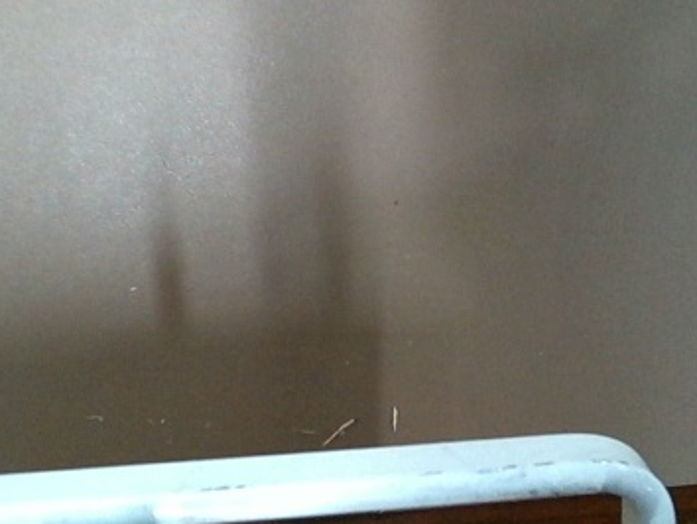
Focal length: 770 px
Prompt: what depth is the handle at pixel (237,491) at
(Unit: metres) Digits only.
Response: 0.142

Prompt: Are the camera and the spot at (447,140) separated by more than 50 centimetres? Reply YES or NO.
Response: NO

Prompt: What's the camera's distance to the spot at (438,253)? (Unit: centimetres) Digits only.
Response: 28.3

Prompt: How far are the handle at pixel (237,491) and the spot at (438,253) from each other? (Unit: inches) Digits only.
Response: 6.2

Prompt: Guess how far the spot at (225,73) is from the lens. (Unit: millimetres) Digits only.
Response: 263

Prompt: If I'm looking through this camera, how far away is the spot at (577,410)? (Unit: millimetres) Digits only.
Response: 305

